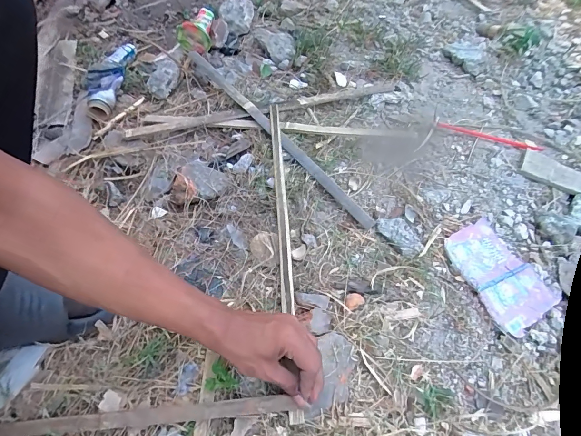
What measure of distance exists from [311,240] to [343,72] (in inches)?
15.85

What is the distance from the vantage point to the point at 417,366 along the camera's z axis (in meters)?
0.430

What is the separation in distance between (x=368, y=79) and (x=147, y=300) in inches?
23.99

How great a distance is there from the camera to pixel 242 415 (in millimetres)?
372

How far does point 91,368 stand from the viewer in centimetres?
41.0

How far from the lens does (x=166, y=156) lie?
599mm

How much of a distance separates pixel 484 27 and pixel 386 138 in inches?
17.38

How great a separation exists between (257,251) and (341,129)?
273mm

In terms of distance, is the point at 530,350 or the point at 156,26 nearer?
the point at 530,350

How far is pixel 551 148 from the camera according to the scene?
62.0 centimetres

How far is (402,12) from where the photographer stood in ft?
2.758

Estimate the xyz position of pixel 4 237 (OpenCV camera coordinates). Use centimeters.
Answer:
(-21.0, 1.4, 25.1)

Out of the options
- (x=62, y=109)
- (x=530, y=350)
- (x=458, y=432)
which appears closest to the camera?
(x=458, y=432)

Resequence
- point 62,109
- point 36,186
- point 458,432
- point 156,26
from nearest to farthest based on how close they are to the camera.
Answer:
1. point 36,186
2. point 458,432
3. point 62,109
4. point 156,26

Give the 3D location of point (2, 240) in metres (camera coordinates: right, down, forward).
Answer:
(-0.211, 0.016, 0.250)

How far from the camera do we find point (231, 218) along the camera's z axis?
0.542 metres

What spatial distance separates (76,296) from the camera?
0.293 m

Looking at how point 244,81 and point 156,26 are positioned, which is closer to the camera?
point 244,81

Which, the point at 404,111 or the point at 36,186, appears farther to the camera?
the point at 404,111

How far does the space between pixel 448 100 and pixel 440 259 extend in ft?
1.163

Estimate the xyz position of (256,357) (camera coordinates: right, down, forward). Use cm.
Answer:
(-3.5, 14.3, 35.0)

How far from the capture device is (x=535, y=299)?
0.478 meters

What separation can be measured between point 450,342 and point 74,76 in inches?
32.87
